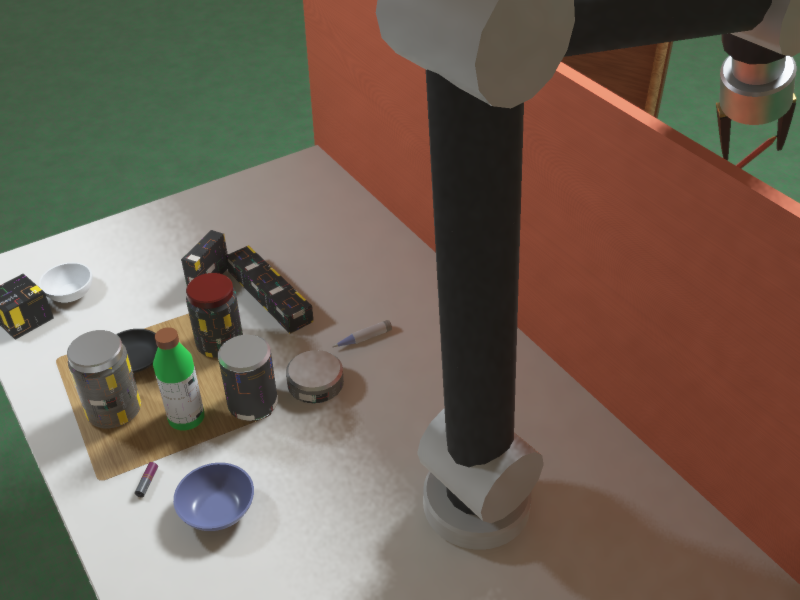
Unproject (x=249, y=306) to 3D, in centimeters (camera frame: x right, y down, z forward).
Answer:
(-25.0, 1.1, 151.8)

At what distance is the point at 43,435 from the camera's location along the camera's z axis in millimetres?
1315

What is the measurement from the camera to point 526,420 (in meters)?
1.329

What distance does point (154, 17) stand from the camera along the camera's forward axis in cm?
419.1

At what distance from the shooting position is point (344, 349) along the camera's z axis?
56.72 inches

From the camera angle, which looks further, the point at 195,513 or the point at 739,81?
the point at 195,513

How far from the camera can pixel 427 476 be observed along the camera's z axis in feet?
3.983

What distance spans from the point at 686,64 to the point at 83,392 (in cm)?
322.0

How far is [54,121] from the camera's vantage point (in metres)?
3.510

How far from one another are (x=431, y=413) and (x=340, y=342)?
0.642ft

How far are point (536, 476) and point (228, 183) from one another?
3.049ft

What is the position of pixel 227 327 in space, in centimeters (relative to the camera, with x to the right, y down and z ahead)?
(-26.2, 4.2, 139.0)

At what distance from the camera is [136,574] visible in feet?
3.758

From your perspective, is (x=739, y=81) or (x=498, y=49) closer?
(x=498, y=49)

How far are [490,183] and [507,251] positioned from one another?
9.1 centimetres

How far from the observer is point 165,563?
1.157 metres

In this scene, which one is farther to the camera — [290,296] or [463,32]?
[290,296]
